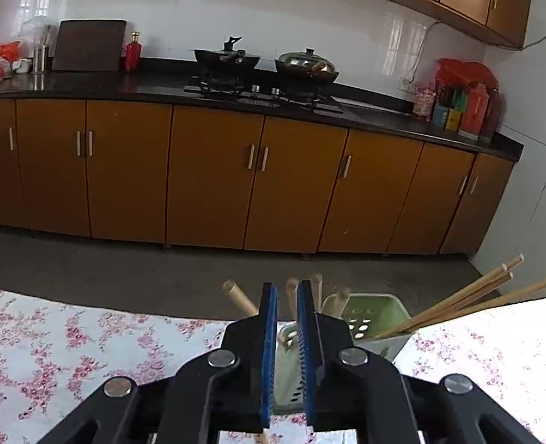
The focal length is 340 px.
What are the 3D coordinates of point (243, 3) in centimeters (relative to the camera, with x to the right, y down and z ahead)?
(-17.1, -116.1, 151.8)

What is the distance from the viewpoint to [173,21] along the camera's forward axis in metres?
1.50

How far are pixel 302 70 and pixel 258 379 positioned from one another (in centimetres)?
152.6

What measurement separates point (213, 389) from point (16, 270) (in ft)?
5.30

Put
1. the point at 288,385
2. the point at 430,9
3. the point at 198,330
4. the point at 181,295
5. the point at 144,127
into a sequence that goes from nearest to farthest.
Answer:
the point at 288,385, the point at 198,330, the point at 144,127, the point at 181,295, the point at 430,9

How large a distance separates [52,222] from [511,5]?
110.89 inches

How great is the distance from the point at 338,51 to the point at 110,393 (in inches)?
78.32

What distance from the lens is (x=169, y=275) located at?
143.9 centimetres

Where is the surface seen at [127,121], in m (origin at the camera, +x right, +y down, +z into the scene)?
(-0.589, -0.396, 1.220)

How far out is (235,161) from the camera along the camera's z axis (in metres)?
1.39

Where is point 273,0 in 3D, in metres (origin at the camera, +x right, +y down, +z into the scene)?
(-0.010, -1.187, 1.534)

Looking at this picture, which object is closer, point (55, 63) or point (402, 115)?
point (55, 63)

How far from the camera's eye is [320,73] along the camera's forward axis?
142.2cm

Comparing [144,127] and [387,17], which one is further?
[387,17]

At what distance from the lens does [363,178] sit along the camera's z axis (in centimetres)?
152.5

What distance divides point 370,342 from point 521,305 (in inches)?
23.06

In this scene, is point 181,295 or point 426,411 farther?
point 181,295

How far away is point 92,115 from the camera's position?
3.861 feet

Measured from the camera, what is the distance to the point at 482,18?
1357 mm

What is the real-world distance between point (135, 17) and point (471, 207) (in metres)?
2.18

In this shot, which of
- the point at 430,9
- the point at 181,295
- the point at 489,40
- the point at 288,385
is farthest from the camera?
the point at 489,40

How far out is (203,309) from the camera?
1.31 meters

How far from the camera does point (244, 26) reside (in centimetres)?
158.5
